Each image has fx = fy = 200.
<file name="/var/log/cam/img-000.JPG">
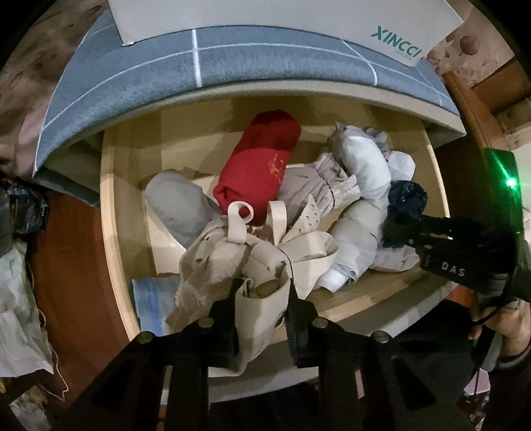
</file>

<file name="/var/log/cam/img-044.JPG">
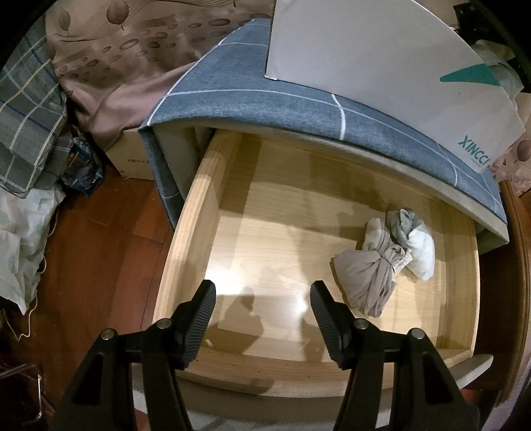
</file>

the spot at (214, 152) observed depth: 7.2 inches.
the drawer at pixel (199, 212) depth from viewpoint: 6.4 inches.
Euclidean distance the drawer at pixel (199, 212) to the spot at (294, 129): 3.9 inches.
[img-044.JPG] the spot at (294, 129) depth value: 4.4 inches.
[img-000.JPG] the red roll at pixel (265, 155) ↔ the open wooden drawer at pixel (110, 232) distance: 6.2 inches.
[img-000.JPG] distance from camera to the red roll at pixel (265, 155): 7.4 inches.
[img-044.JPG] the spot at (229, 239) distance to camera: 9.0 inches.
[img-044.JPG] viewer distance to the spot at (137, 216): 21.8 inches.
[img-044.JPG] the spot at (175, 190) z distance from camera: 8.4 inches.
